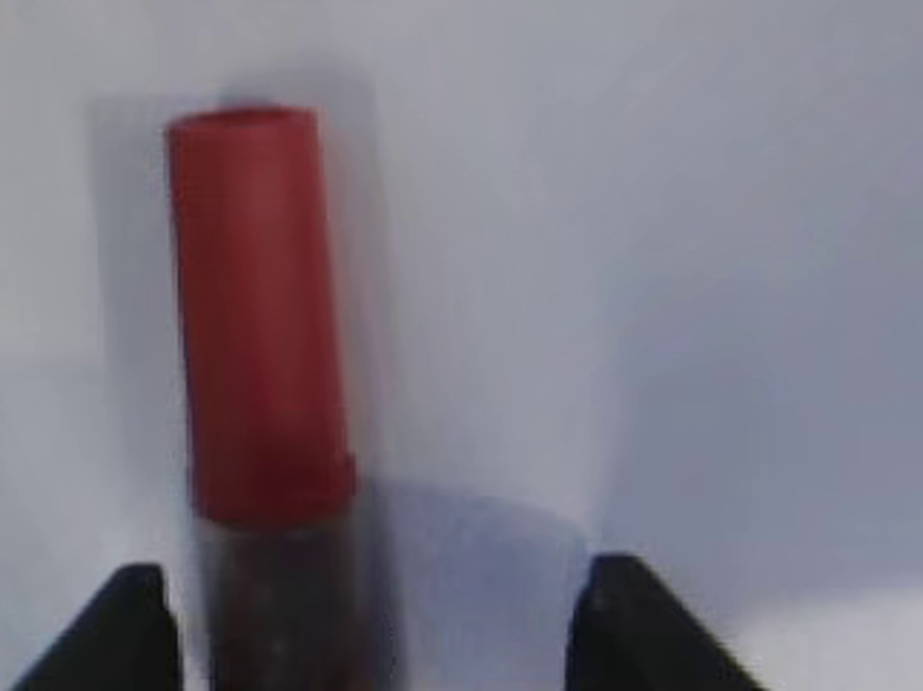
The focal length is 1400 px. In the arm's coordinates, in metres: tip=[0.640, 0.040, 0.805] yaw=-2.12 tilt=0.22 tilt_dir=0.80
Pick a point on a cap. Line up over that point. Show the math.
Cap: at (262, 345)
Spot straight below the gripper: (365, 600)
Gap right in the picture ≈ -0.007 m
Gap up in the picture ≈ 0.025 m
Picture right, in the arm's axes = (cos(yaw), sin(yaw)) = (cos(-2.12), sin(-2.12)) = (-0.522, -0.853)
Picture up, in the arm's axes = (-sin(yaw), cos(yaw)) = (0.853, -0.522)
Move = gap right × picture right + gap up × picture up = -0.007 × (-0.522, -0.853) + 0.025 × (0.853, -0.522) = (0.025, -0.007) m
Goal = tip + move = (0.640, 0.040) + (0.025, -0.007) = (0.665, 0.033) m
Length of the move = √(0.025² + (-0.007)²) = 0.026 m
Lined up before the move (within 0.02 m)? 0.026 ≥ 0.02, so no
